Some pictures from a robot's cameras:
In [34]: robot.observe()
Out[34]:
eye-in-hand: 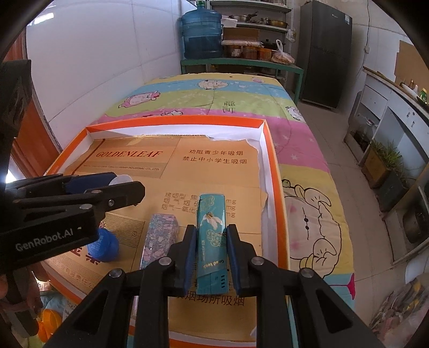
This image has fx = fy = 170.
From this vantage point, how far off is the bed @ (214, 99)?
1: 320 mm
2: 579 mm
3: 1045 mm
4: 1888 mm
1
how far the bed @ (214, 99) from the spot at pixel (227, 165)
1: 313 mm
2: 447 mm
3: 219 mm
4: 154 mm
3
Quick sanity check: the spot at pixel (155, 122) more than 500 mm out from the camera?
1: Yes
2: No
2
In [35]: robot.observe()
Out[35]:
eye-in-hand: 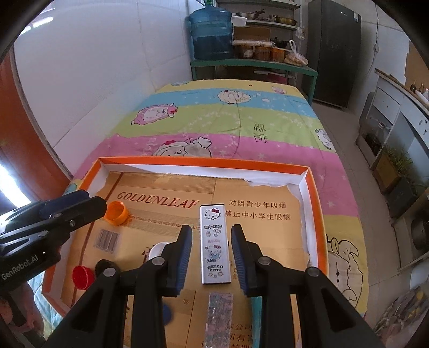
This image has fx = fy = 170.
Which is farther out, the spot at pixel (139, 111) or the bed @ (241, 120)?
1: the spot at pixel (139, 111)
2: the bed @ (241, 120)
1
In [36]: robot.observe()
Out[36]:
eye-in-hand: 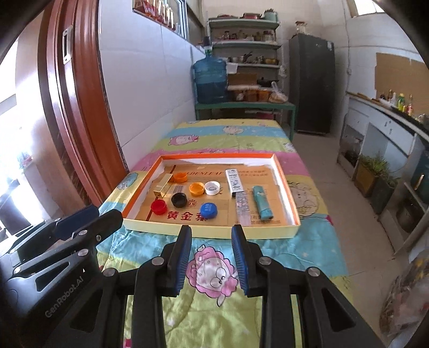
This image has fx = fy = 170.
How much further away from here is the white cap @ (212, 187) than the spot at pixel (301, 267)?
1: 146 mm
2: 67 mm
1
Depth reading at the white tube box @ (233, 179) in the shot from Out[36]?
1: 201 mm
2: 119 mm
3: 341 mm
3
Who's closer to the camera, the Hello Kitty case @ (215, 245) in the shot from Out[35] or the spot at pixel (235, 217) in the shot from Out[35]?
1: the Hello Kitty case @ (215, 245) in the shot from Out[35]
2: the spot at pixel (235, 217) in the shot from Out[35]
1
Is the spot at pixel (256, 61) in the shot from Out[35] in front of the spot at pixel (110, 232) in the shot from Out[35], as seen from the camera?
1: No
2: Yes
1
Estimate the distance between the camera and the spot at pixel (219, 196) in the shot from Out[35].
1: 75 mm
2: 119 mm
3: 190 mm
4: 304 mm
3
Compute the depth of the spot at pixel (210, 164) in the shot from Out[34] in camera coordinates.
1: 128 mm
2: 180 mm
2
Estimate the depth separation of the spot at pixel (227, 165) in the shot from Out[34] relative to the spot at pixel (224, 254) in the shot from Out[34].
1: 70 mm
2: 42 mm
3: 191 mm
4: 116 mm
1
